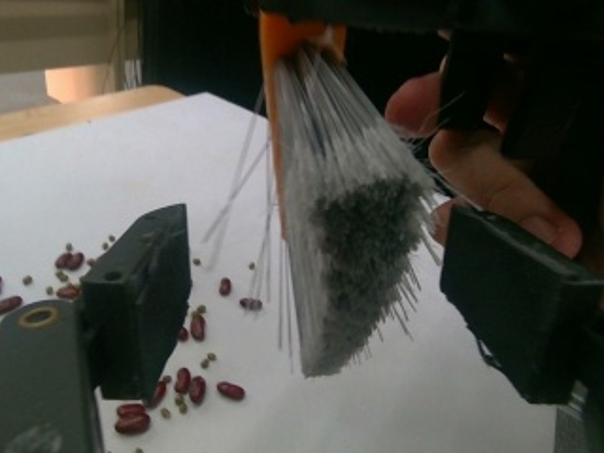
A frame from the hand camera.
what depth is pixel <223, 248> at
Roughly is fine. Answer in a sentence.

The distance from the camera to pixel <223, 248> is 32 centimetres.

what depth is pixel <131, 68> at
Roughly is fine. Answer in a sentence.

The distance from the camera to pixel <131, 68> is 167 centimetres.

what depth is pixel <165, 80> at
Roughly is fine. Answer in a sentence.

The distance from the camera to pixel <165, 80> is 134 centimetres.

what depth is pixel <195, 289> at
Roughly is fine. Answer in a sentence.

The distance from the camera to pixel <195, 289> is 28 centimetres.

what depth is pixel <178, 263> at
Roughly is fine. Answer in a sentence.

The distance from the camera to pixel <178, 263> is 9 centimetres.

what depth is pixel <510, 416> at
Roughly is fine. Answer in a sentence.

The distance from the camera to pixel <510, 416> is 25 centimetres.

